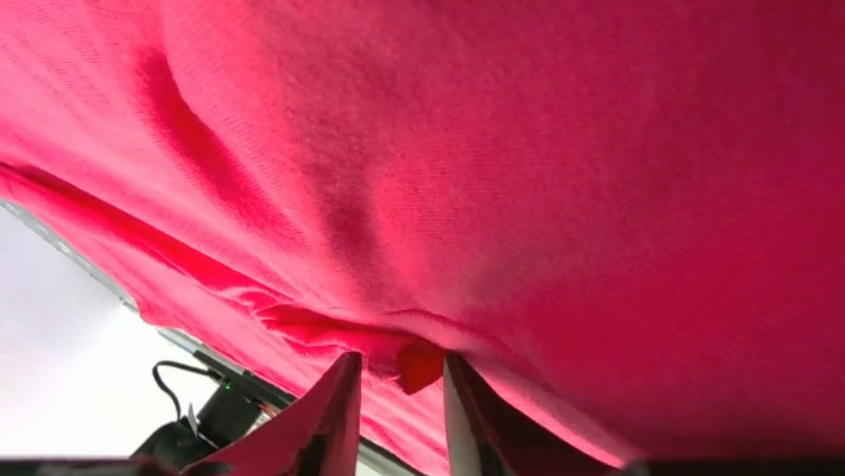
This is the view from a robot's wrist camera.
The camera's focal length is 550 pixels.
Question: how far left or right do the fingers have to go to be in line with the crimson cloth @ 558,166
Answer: I'd say 18 millimetres right.

